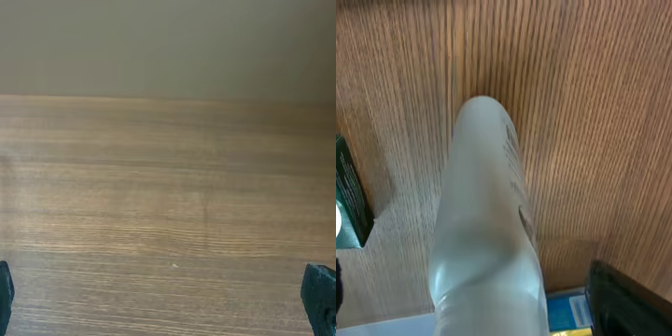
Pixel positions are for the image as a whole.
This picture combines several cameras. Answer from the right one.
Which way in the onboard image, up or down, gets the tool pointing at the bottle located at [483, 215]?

Shift up, then it points at the bottle located at [483, 215].

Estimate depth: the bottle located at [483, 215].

72 mm or so.

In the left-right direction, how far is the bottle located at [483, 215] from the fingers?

Close to 5 mm right.

